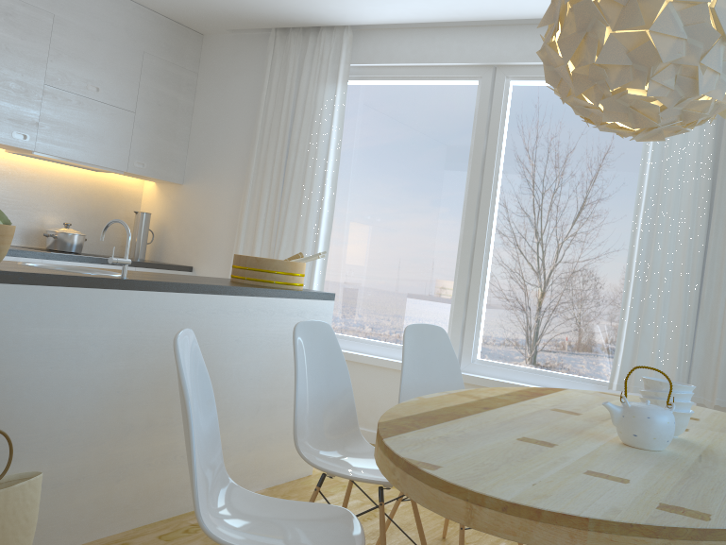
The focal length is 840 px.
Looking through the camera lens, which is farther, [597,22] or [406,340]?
[406,340]

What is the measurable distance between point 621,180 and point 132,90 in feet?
10.7

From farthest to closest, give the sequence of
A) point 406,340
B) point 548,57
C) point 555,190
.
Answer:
point 555,190, point 406,340, point 548,57

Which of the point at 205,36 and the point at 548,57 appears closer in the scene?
the point at 548,57

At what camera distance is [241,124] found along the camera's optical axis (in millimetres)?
6016

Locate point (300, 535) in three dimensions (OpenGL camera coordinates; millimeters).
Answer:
(-150, -626, -2027)

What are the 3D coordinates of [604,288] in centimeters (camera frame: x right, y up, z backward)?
(139, -9, -488)

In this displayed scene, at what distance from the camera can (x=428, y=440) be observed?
6.38ft

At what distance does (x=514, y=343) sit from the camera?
16.7ft

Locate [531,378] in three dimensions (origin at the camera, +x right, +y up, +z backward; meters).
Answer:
(0.99, -0.62, -5.01)

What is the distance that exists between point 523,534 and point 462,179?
3972mm

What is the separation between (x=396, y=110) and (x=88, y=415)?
10.7 feet

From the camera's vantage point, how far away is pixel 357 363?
548cm

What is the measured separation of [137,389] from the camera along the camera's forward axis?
10.3 feet

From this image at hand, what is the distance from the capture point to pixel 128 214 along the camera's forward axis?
20.7 feet

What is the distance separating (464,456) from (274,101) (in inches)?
174

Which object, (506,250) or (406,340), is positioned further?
(506,250)

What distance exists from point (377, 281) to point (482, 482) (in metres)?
3.95

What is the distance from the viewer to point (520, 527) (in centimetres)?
149

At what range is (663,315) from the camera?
14.9 ft

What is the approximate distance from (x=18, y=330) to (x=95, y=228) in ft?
11.7

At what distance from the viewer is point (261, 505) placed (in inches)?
85.4

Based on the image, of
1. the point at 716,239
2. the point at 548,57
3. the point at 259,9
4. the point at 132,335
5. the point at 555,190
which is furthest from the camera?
the point at 259,9
